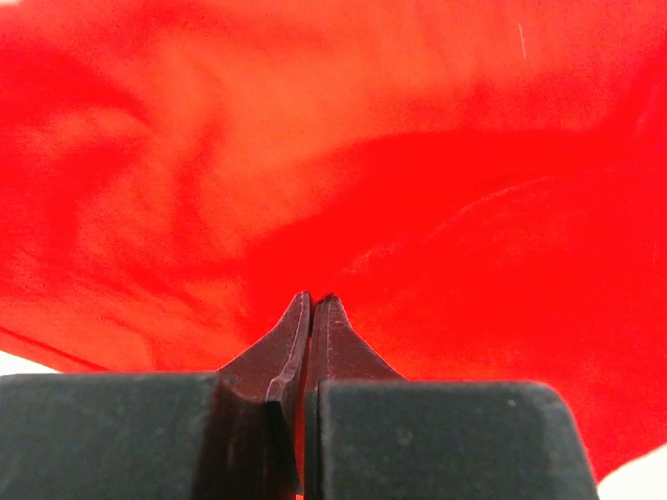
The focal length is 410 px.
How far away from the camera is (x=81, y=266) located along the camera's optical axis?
192 millimetres

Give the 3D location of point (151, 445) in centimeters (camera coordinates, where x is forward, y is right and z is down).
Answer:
(3.0, -1.4, 1.4)

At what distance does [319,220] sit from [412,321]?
0.246 feet

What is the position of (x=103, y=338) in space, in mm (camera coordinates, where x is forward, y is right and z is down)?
(205, -118, 42)

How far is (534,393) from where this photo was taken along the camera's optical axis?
0.108 ft

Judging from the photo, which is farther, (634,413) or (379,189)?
(634,413)

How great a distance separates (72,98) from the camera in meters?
0.174

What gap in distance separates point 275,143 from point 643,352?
0.241 m

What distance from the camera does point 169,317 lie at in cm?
20.8

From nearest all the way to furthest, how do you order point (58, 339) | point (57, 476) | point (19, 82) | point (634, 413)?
point (57, 476) → point (19, 82) → point (58, 339) → point (634, 413)

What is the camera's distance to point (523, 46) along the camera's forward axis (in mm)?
184

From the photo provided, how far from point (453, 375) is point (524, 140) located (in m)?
0.130

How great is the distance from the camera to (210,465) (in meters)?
0.036

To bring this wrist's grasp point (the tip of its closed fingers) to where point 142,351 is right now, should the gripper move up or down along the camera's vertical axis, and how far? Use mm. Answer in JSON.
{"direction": "down", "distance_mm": 31}

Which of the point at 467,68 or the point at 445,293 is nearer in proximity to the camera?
the point at 467,68

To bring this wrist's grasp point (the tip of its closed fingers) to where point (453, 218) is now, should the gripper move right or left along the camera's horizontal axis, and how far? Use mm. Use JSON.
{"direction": "right", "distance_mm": 66}

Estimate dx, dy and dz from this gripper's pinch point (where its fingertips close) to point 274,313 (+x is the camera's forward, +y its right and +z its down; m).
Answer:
(0.065, -0.026, 0.012)

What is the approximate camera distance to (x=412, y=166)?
0.639 feet

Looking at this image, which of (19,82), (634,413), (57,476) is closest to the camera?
(57,476)

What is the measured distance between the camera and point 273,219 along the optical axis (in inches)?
7.74

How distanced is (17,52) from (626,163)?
0.285 metres

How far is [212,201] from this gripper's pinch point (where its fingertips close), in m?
0.080

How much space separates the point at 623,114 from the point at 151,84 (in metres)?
0.222

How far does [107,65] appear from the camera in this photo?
17.0cm

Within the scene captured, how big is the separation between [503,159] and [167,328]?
0.189 meters

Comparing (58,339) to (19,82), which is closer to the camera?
(19,82)

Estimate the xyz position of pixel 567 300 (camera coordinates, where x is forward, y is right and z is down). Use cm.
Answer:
(22.5, 12.8, 2.5)
